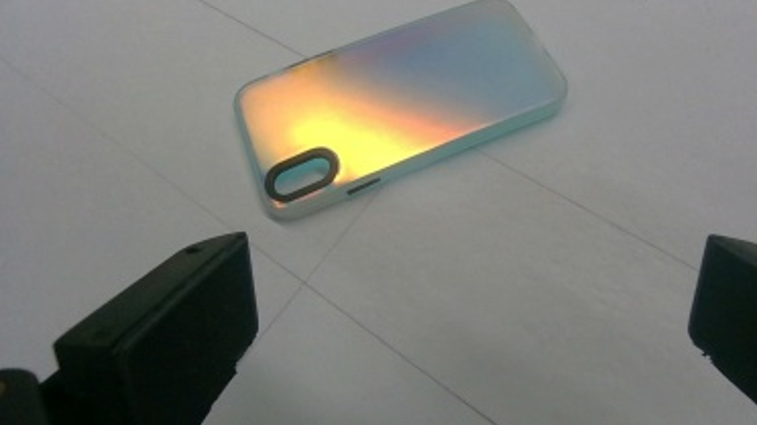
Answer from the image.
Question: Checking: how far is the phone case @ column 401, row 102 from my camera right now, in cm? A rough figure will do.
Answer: 21 cm.

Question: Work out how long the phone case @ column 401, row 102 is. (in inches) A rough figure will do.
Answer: 6 in.

